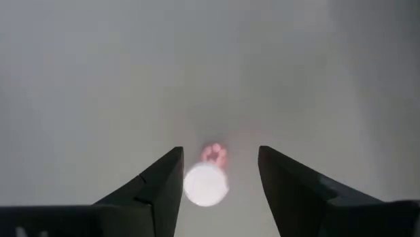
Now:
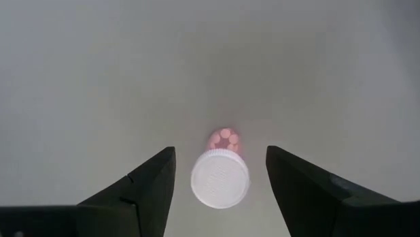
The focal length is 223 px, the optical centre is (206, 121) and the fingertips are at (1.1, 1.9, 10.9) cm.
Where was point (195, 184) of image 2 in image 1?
[187, 187]
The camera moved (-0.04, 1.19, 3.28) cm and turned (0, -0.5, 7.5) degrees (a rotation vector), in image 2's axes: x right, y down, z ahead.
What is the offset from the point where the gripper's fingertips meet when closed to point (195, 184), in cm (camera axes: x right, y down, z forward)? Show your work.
Same point in image 1: (187, 187)
Lens distortion: small
Without the rotation = (187, 187) rotated by (0, 0.5, -7.5) degrees = (198, 189)
Shift in y = 189 - 184 = 5 px, too small to triangulate
Depth ≈ 9.6 cm
Right of the camera = (x - centre x) · depth / focal length = (195 - 206) · 9.6 / 223 = -0.5 cm
Down from the camera = (y - centre y) · depth / focal length = (184 - 121) · 9.6 / 223 = 2.7 cm
Offset = (right, down, depth) - fingertips = (-0.5, 2.7, 9.6) - (1.1, 1.9, 10.9) = (-1.6, 0.8, -1.3) cm
Would closing now pinch that exact spot? yes
